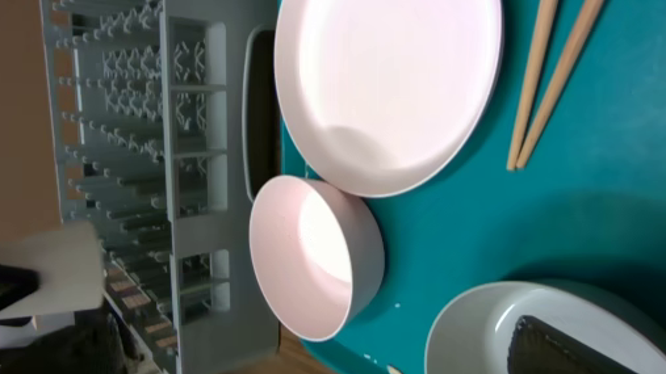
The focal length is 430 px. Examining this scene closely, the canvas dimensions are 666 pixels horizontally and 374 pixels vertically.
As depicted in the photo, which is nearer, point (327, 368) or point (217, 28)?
point (217, 28)

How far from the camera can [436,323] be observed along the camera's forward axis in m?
0.220

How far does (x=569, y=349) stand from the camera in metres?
0.077

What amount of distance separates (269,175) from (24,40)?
686 mm

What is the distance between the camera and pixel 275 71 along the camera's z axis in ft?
1.097

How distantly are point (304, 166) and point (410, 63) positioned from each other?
0.129m

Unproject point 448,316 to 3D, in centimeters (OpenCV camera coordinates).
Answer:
(5.8, 6.6, 22.0)

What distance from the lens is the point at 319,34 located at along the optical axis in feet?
1.055

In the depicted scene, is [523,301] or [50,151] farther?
[50,151]

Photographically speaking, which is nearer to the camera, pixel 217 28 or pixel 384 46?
pixel 384 46

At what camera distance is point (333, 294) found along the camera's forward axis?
33.8 centimetres

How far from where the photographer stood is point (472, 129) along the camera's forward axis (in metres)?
0.227

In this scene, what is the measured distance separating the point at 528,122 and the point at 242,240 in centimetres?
25.2

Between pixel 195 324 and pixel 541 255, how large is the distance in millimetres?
280

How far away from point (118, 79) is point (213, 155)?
15.29 inches

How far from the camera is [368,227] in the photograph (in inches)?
11.40

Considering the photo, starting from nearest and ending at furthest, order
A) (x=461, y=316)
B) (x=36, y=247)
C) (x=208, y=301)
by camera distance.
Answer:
(x=461, y=316)
(x=36, y=247)
(x=208, y=301)

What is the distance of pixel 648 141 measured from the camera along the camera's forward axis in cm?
18.6

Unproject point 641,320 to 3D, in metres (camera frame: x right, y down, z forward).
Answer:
(0.126, 0.055, 0.180)

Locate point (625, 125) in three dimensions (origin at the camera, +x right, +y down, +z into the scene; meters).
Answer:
(0.128, -0.027, 0.191)

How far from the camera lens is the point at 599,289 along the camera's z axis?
20.4cm

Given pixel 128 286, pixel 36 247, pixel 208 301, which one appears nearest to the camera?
pixel 36 247

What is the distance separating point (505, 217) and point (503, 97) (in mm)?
64
